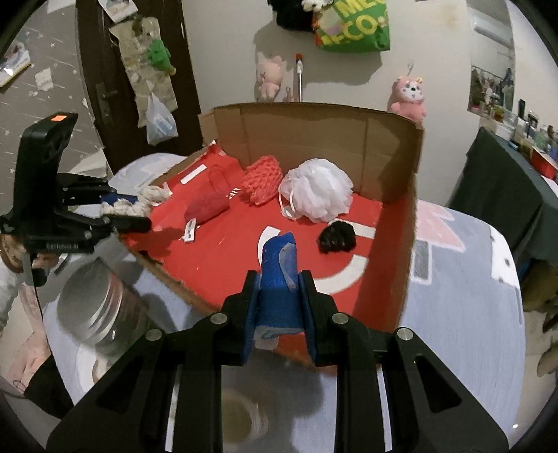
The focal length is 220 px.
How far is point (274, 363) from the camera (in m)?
0.162
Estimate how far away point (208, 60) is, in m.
1.117
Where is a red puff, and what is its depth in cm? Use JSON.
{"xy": [262, 178], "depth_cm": 30.7}
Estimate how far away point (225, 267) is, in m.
0.245
